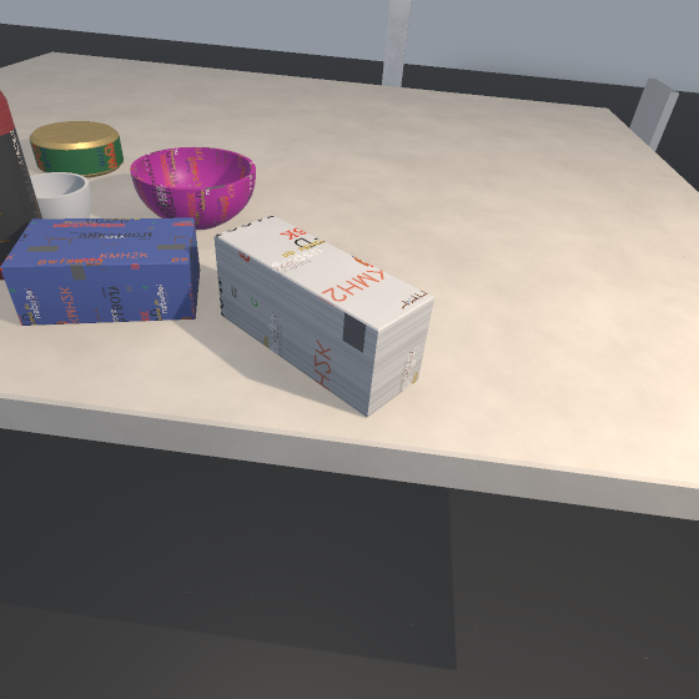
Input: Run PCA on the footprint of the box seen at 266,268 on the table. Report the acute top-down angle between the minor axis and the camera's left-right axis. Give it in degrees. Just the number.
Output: 50
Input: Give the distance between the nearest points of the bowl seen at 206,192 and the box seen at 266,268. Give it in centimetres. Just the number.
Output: 8.9
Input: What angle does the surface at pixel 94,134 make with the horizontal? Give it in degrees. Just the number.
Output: 1
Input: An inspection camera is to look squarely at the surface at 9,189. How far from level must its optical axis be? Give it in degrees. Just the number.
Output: 0
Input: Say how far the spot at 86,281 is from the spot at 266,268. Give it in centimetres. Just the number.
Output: 12.0
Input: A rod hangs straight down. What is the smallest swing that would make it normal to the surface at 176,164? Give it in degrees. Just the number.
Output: 79
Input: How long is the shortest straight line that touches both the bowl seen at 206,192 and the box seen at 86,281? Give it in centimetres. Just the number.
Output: 4.1
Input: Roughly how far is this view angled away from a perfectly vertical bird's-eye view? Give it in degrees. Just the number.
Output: 52
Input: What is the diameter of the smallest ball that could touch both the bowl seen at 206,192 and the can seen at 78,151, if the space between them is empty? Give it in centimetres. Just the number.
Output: 9.5
